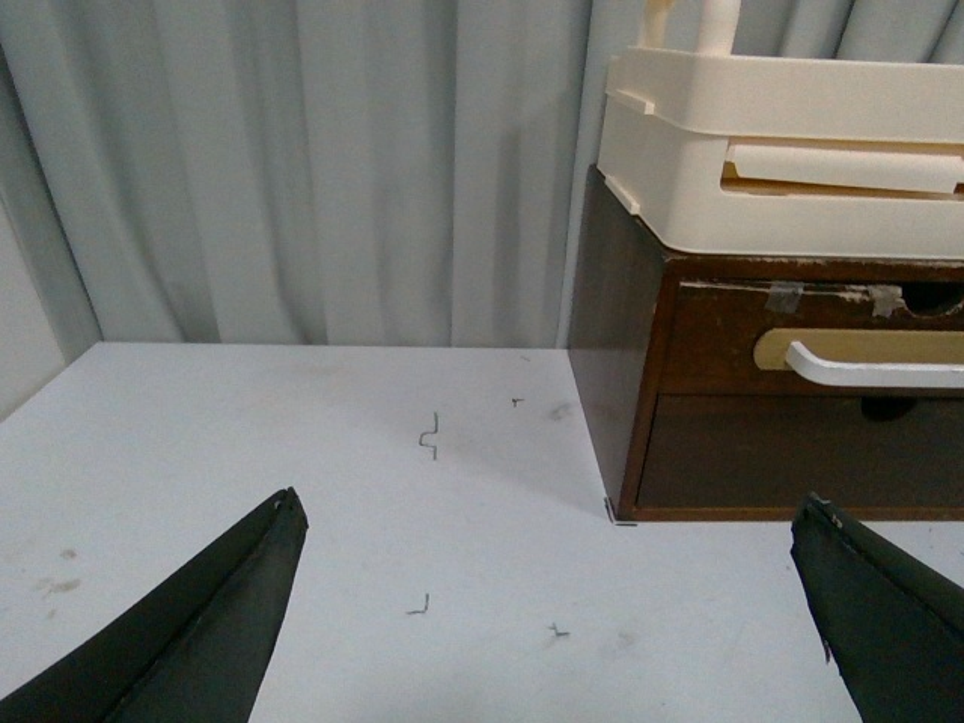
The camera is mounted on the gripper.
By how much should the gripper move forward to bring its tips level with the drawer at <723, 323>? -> 26.1 cm
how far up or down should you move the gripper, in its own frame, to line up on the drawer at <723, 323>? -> down: 9.2 cm
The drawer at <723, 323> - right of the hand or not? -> yes
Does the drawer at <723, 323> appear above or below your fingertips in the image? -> above
